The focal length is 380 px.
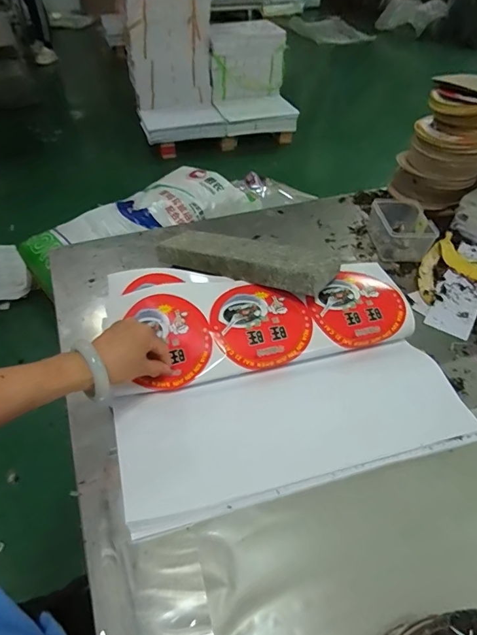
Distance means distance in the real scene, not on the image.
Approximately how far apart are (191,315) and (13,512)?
0.868 meters

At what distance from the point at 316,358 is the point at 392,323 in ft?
0.408

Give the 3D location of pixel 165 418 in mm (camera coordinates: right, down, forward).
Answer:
(-97, 133, 480)

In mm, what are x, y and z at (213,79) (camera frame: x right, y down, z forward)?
(-165, -1433, 2430)

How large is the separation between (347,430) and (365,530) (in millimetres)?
116

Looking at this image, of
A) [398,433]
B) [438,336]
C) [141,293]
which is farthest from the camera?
[438,336]

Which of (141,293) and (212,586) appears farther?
(141,293)

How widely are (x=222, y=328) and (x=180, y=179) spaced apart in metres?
1.256

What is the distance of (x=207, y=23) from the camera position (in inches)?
85.18

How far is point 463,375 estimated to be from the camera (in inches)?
22.29

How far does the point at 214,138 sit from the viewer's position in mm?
2360

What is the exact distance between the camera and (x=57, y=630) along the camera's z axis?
0.309 metres

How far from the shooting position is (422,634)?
1.018 ft

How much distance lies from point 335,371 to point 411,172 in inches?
20.86

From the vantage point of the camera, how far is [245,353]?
0.526 m

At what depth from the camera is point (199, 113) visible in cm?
220.5

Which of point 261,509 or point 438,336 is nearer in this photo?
point 261,509

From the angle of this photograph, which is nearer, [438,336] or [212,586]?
[212,586]

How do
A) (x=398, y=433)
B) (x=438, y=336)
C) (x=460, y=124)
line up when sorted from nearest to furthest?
(x=398, y=433) → (x=438, y=336) → (x=460, y=124)

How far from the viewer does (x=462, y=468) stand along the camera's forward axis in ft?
1.522

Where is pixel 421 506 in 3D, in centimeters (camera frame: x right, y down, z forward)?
(20.5, 21.6, 43.0)

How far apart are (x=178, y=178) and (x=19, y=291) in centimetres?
81.2

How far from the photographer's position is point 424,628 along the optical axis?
1.031 feet
